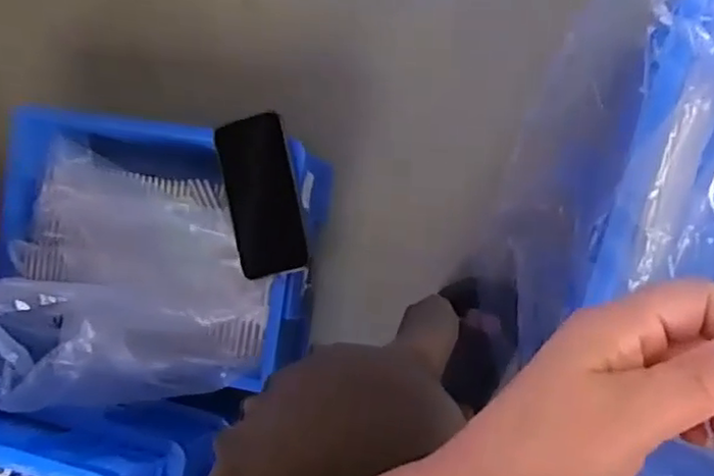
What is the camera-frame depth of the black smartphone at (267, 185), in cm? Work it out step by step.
Opposite edges: (245, 118), (279, 275)
Physical size parallel to the image plane ≈ 16.4 cm
Apparent size = √((279 − 245)² + (275 − 118)²) = 161 px
Focal length ≈ 680 px
Depth = focal length × physical size ÷ apparent size = 680 × 16.4 ÷ 161 = 69.3 cm
